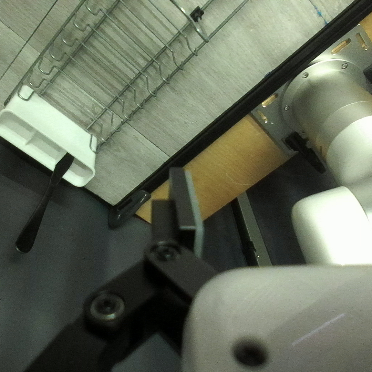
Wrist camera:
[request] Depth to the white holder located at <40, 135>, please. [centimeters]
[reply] 50.3 cm
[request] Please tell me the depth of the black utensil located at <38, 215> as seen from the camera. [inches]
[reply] 18.5 in
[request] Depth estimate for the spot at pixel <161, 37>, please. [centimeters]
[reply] 53.1 cm
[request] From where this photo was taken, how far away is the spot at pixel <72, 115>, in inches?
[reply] 23.2 in
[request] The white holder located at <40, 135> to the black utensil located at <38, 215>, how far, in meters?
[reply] 0.116 m
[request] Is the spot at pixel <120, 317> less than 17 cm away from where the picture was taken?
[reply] yes
